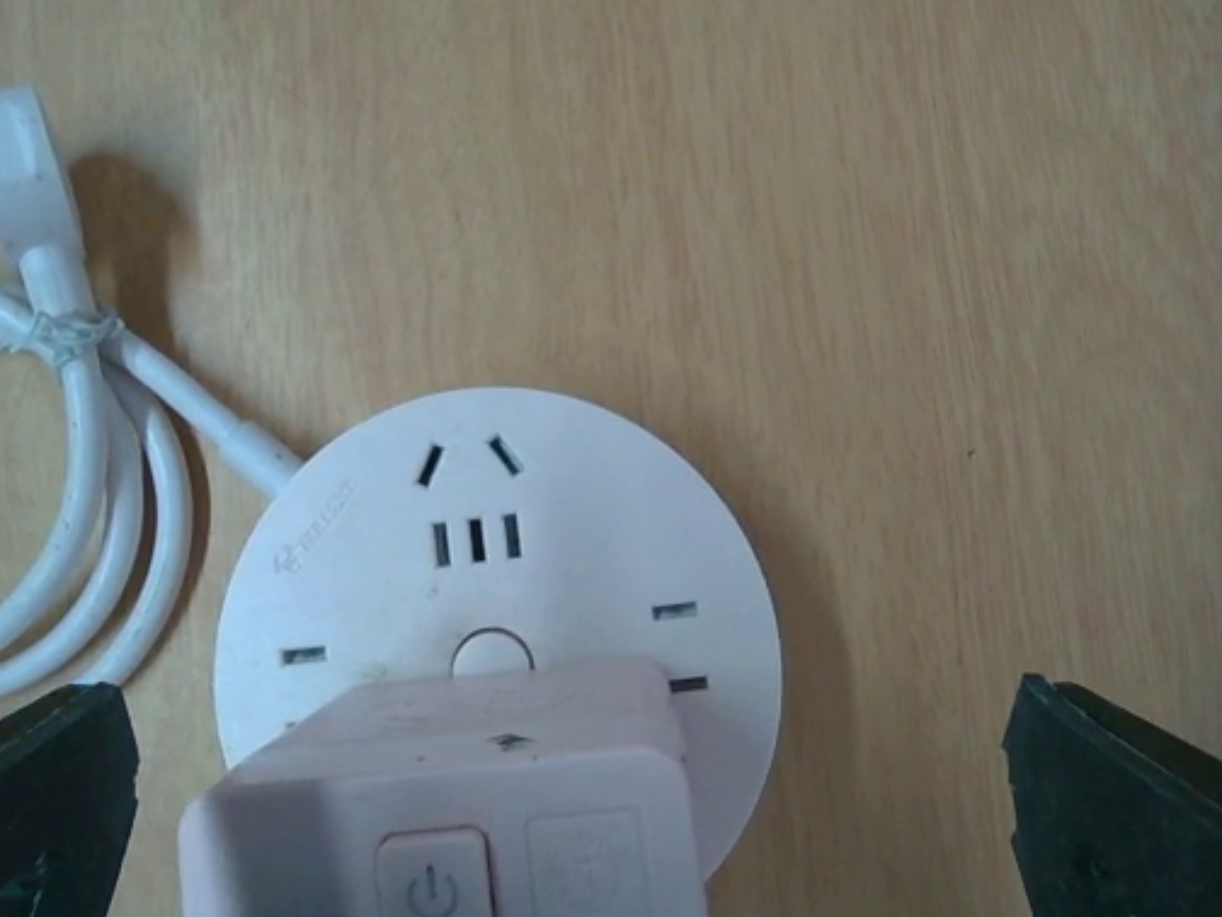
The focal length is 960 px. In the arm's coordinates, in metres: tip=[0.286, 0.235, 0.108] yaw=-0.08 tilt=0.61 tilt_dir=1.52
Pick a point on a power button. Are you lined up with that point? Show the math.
Power button: pixel (447, 855)
Where the gripper would land if it went straight down: (571, 700)
Offset right in the image: about -0.013 m
Offset up in the image: about -0.014 m
Image right, in the arm's axes = (cos(yaw), sin(yaw)) = (cos(-0.08), sin(-0.08)) = (0.997, -0.080)
Image up, in the arm's axes = (-sin(yaw), cos(yaw)) = (0.080, 0.997)
Move = offset right * image right + offset up * image up = -0.013 * (0.997, -0.080) + (-0.014) * (0.080, 0.997) = (-0.014, -0.013) m
Target = tip + move = (0.286, 0.235) + (-0.014, -0.013) = (0.272, 0.222) m
Length of the move = sqrt((-0.014)^2 + (-0.013)^2) = 0.019 m
Lined up (within 0.02 m)? 0.019 < 0.02, so yes
